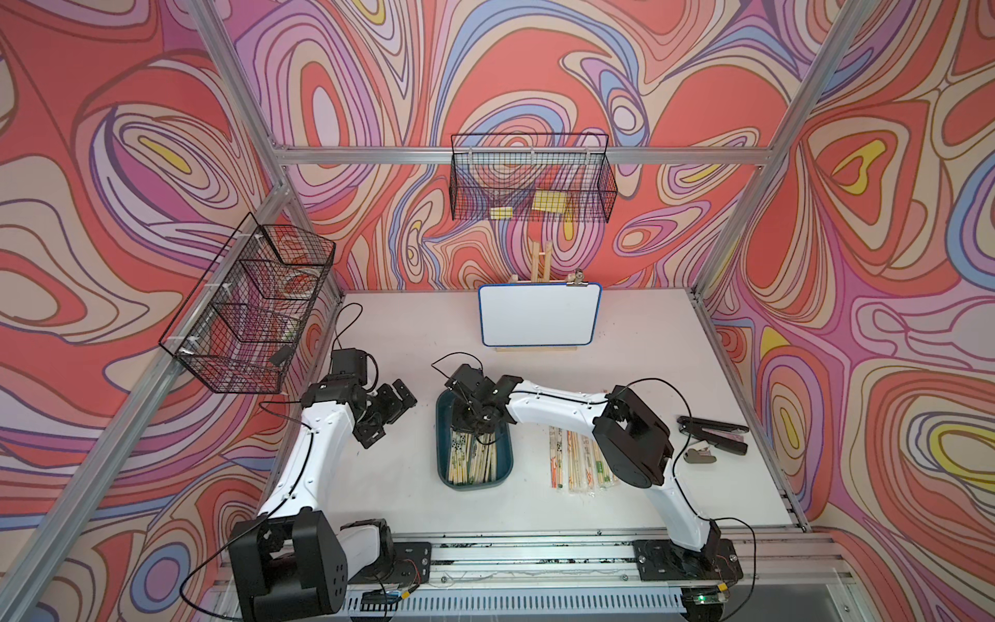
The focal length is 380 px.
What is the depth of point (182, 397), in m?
0.675
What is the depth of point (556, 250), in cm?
115.6
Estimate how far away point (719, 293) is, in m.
1.163
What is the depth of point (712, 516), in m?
0.663
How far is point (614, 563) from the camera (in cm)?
76.3
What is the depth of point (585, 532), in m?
0.805
